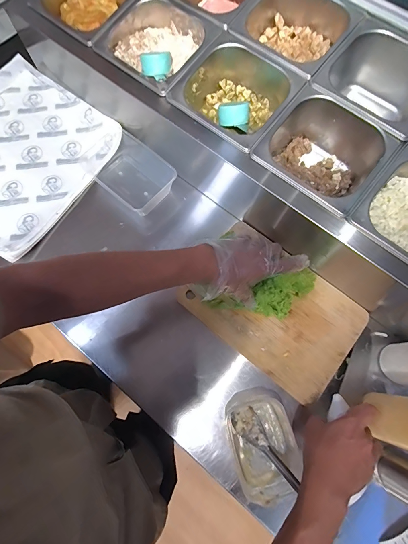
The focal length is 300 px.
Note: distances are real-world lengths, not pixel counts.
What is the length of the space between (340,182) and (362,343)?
11.14 inches

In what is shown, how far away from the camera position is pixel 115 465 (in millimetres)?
378

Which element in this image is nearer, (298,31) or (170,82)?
(170,82)

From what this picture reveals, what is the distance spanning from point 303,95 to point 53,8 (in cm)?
53.7

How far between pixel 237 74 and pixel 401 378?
60.5 cm

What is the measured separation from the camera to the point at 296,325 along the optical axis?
0.523 m

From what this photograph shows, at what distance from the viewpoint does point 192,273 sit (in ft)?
1.230

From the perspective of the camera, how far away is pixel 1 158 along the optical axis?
0.620 meters

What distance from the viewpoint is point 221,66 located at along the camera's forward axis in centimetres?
52.5

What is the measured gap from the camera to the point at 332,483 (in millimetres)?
346

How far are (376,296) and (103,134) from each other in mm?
633

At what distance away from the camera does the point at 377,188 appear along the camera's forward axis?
1.422ft

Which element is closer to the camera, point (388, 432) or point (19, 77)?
point (388, 432)

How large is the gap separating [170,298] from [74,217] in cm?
26.6

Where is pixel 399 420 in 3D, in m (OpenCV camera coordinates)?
(0.260, 0.197, 0.393)

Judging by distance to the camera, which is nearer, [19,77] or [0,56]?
[19,77]

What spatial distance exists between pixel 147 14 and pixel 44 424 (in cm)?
69.7

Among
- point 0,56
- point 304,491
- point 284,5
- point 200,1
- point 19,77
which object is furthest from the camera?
point 0,56

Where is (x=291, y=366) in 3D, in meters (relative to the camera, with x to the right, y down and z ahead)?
(0.150, 0.162, 0.508)

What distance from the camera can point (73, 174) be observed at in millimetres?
612

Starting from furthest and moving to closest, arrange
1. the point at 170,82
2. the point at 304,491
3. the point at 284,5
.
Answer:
the point at 284,5 → the point at 170,82 → the point at 304,491

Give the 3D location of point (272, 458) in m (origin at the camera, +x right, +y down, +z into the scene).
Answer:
(0.104, 0.282, 0.448)

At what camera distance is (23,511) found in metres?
0.233
